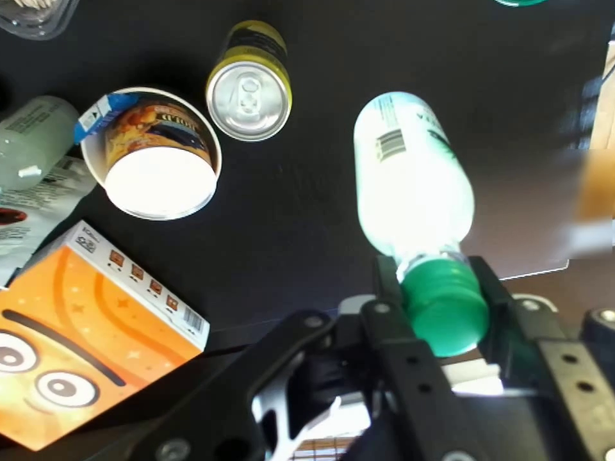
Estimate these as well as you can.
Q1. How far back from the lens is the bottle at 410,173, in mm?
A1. 189 millimetres

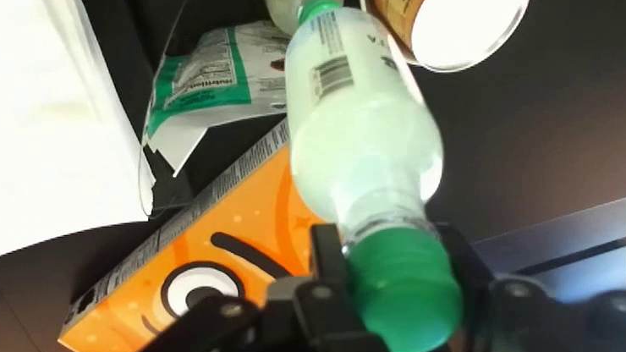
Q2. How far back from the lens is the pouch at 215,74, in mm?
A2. 361 millimetres

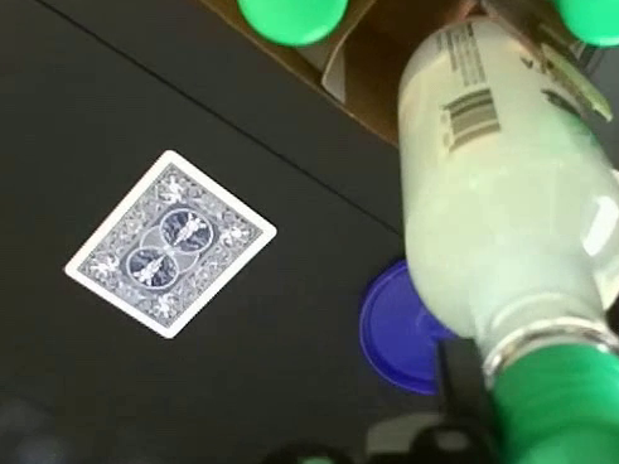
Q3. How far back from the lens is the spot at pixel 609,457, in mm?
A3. 132 millimetres

